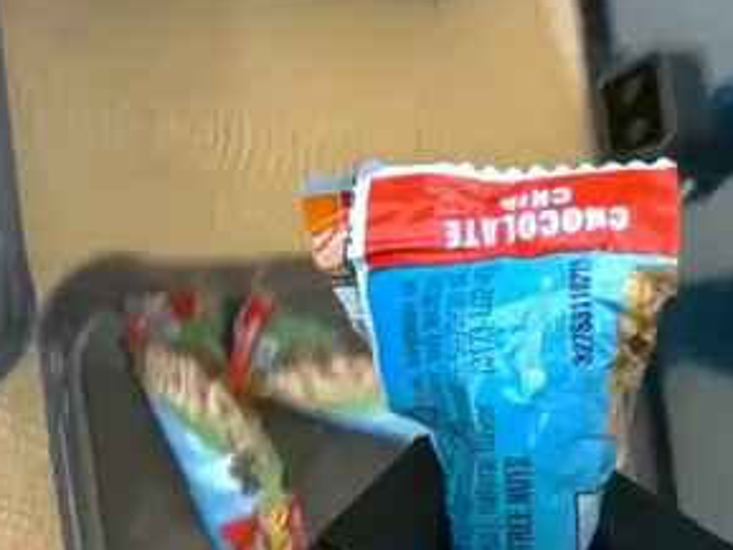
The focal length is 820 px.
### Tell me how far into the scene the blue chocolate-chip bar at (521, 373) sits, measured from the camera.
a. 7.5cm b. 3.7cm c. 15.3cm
a

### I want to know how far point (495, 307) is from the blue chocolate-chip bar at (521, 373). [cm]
0.7cm.

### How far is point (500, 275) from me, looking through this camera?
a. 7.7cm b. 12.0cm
a

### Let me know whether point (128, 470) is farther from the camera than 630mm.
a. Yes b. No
b

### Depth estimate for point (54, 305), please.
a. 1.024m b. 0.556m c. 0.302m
c

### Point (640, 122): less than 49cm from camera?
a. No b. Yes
b

